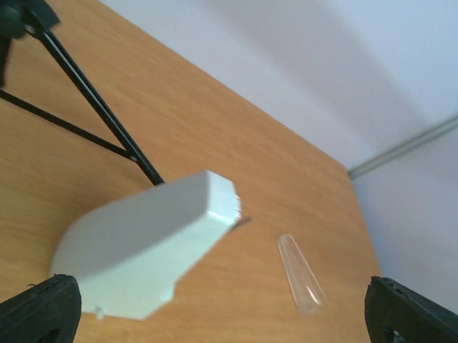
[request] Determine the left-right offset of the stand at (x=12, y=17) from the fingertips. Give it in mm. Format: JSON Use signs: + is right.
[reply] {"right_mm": -164}
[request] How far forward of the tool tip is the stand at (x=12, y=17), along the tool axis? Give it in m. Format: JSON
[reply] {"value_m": 0.193}
